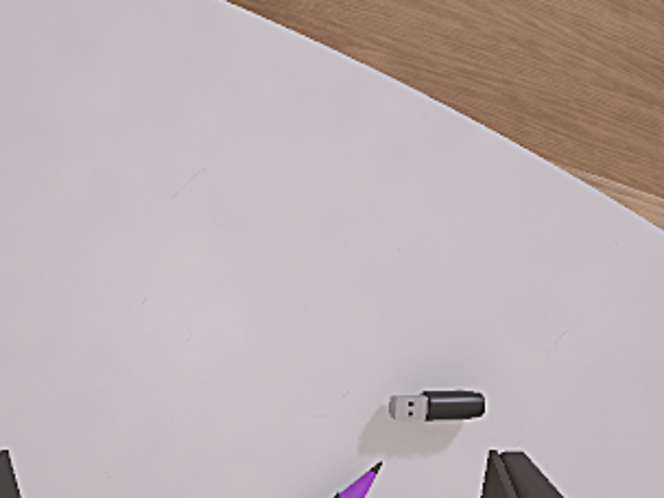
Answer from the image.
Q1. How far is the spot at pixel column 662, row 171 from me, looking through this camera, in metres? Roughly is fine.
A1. 1.18 metres

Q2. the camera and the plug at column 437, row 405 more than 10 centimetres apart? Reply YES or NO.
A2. YES

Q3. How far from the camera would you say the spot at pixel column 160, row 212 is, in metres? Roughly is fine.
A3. 0.22 metres

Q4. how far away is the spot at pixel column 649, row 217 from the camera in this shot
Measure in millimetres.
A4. 272 millimetres

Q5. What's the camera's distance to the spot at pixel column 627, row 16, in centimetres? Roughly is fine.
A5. 116 centimetres

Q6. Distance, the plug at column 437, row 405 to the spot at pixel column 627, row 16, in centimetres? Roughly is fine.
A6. 116 centimetres

